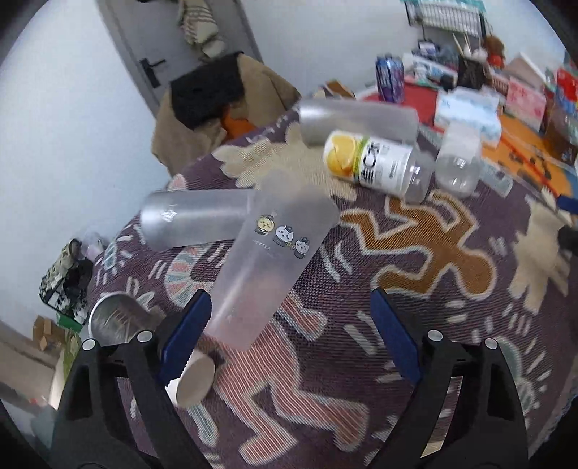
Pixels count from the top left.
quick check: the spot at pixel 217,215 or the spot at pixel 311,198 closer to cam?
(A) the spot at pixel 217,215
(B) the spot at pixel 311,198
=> B
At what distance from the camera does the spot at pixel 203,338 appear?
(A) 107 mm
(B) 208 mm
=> B
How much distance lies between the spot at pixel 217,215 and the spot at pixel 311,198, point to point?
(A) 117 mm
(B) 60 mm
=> A
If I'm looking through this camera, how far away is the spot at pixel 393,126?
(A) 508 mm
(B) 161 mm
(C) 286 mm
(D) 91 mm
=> C
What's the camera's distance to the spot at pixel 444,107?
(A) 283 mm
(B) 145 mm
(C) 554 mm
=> A
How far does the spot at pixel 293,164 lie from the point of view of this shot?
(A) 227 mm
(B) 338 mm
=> B
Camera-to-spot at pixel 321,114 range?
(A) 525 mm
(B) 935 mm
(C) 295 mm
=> C
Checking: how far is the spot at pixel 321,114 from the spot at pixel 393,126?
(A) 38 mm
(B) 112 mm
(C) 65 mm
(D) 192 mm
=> B
